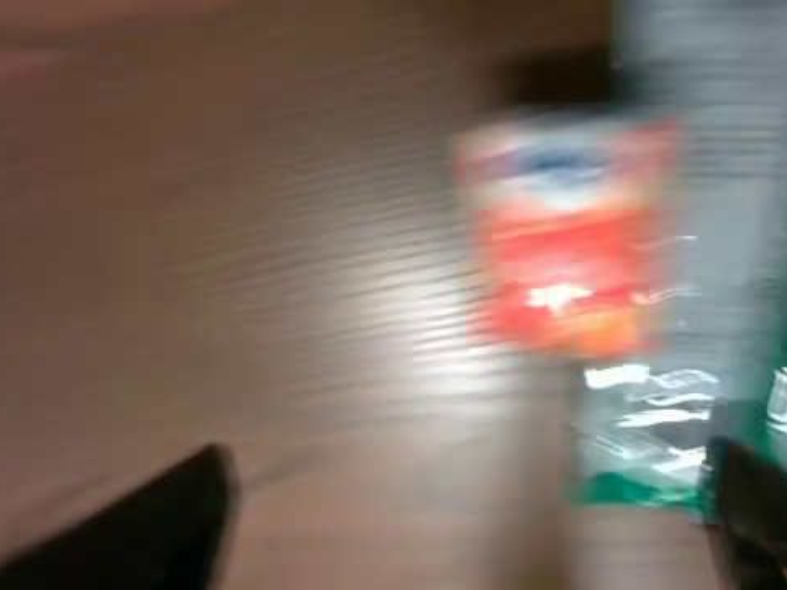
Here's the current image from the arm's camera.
At what distance from the camera does the red packet at pixel [561, 181] appear?
A) 20.8 cm
B) 14.7 cm
B
What width must the gripper clear to close on the red packet at pixel [561, 181]?
A) 2.9 cm
B) 5.2 cm
B
